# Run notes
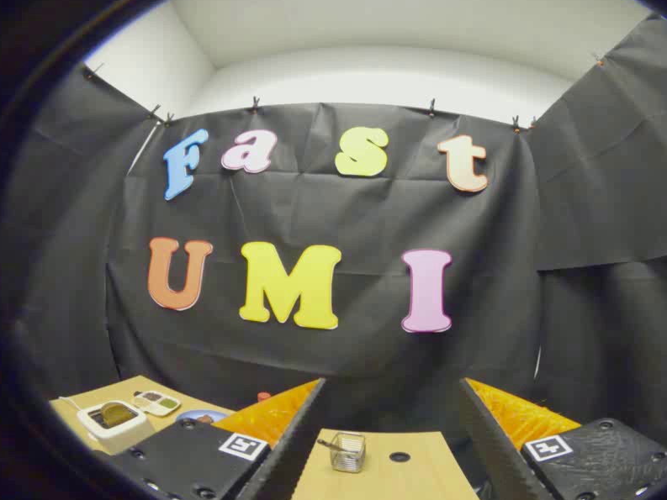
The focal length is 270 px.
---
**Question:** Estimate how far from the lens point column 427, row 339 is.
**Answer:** Maybe 80.1cm.

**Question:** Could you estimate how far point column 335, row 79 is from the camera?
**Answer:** 107.9cm from the camera.

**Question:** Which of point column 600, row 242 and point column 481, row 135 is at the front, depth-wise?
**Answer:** Point column 600, row 242 is the nearer one.

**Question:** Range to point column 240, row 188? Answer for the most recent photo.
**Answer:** The camera is 101.1cm from point column 240, row 188.

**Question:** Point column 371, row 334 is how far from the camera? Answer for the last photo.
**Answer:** I'd estimate 83.3cm.

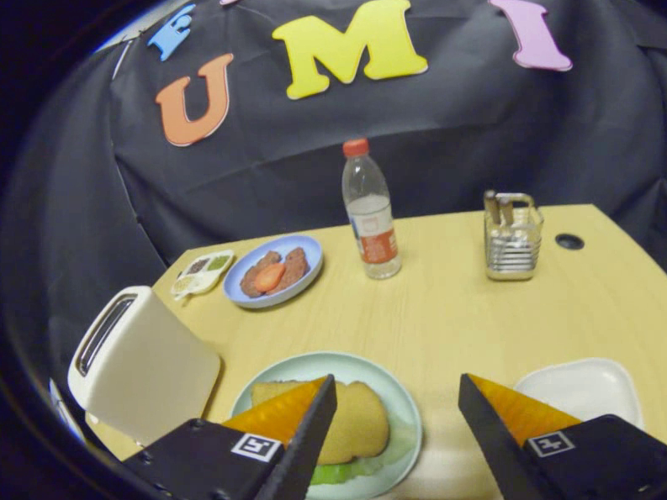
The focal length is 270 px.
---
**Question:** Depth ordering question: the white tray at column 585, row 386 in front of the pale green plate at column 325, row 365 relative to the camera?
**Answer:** Yes.

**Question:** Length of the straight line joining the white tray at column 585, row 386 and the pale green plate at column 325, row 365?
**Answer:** roughly 29.2cm

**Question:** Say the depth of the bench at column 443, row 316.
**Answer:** Estimated at 31.7cm.

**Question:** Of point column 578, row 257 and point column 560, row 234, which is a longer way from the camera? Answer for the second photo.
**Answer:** Point column 560, row 234 lies farther out.

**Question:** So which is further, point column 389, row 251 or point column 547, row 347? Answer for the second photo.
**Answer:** Point column 389, row 251 is the farther one.

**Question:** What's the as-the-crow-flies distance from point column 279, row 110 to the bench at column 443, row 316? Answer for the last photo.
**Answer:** About 69.6cm, straight-line.

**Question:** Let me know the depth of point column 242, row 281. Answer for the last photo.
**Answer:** Depth: 52.6cm.

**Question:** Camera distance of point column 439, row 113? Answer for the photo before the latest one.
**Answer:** 96.1cm or so.

